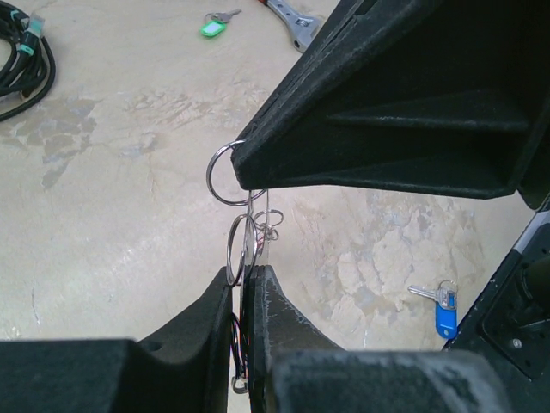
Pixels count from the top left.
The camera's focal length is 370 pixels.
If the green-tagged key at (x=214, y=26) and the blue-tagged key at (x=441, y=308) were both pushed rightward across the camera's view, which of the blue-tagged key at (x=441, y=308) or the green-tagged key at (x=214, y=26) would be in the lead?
The blue-tagged key
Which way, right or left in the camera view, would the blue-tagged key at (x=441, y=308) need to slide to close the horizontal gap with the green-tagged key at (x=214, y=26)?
Left
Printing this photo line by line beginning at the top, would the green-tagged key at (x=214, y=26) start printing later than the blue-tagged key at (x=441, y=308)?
No
